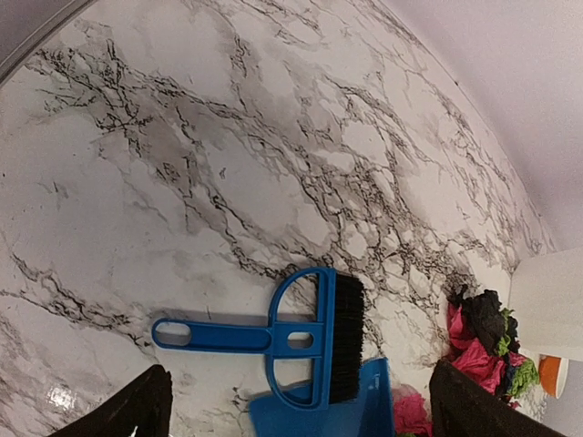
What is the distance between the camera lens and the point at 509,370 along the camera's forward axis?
0.27 metres

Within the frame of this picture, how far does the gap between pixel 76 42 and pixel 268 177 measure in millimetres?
181

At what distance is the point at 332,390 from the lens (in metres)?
0.20

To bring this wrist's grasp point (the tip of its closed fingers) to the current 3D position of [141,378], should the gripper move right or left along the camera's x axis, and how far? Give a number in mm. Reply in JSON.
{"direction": "left", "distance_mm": 49}

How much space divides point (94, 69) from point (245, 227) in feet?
0.52

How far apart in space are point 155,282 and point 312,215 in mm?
123

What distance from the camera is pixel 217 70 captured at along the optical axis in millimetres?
209

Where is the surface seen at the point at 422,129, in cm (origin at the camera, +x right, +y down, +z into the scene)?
(14.6, -11.1, 32.8)

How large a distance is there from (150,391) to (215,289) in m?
0.11

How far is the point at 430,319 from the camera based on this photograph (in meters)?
0.29

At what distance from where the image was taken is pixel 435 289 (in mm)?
299

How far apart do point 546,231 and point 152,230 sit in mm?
781

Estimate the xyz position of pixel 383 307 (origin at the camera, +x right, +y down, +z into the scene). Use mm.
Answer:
(75, 73, 256)

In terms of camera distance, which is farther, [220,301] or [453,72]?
[453,72]

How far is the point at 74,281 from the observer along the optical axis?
0.475ft

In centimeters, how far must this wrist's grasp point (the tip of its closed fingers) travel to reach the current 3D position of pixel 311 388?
13.5

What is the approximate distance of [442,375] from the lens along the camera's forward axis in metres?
0.08

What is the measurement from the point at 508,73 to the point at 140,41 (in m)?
0.50

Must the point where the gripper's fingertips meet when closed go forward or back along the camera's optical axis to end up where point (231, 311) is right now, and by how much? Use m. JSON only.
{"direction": "forward", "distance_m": 0.098}

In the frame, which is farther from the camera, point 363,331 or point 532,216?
point 532,216

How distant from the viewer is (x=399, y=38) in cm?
34.6

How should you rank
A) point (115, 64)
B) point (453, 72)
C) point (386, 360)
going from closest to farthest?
point (115, 64), point (386, 360), point (453, 72)

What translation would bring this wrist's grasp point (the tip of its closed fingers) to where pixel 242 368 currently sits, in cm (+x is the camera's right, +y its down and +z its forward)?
(-3.7, 4.3, 9.5)

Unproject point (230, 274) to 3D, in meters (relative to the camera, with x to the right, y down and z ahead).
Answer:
(-0.043, 0.032, 0.195)

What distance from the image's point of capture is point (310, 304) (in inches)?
8.71

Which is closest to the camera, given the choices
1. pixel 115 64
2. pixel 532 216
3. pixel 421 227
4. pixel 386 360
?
pixel 115 64

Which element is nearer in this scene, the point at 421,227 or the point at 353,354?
the point at 353,354
